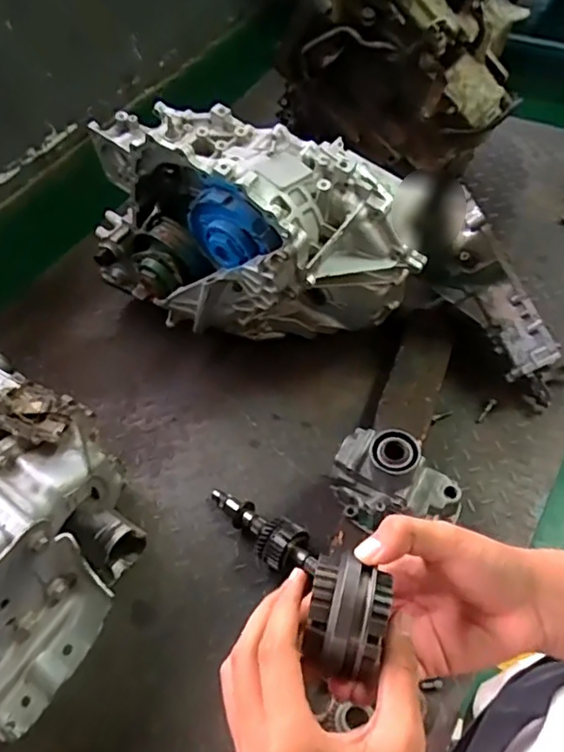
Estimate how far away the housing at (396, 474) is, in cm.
80.2
